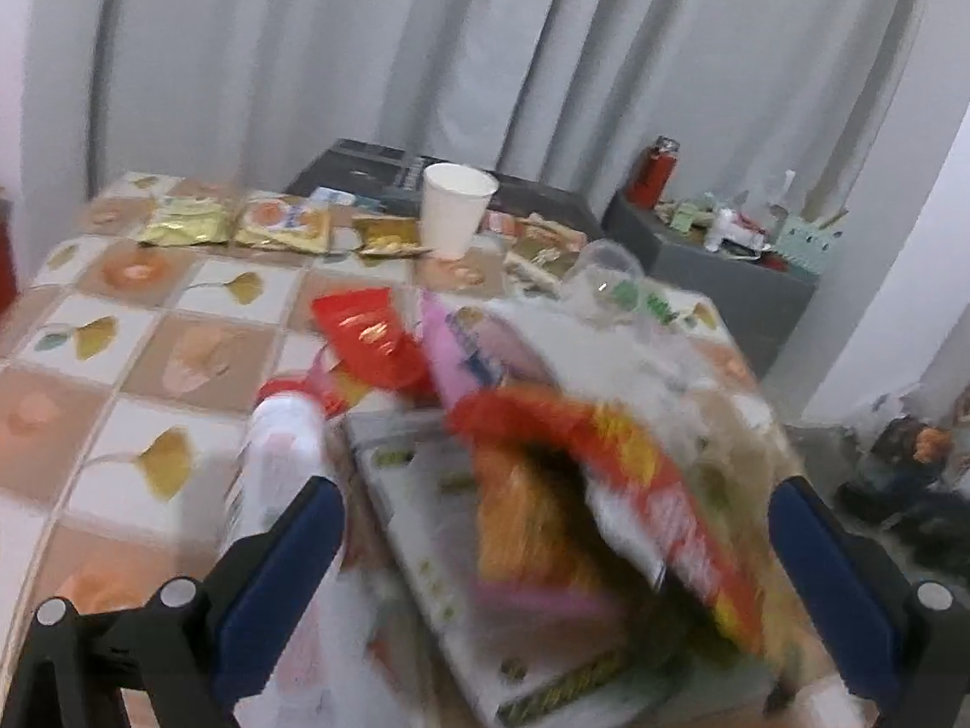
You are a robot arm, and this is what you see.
Which direction should the white bottle at pixel 278,449 be pushed, away from the camera or toward the camera, so it ends up the same distance from the lens as the white paper cup?
Away from the camera
Towing the white bottle at pixel 278,449 and the white paper cup away from the lens together, is the white bottle at pixel 278,449 the trailing one?
Yes
With y growing downward, would a filter keeping objects whose y is smaller than the y of the white paper cup keep the white bottle at pixel 278,449?
No
Would the white paper cup have to shift right in the image to move horizontally toward the white bottle at pixel 278,449?
No
With pixel x growing to the right, is the x of the white bottle at pixel 278,449 minus the x of the white paper cup positive or negative?
Negative
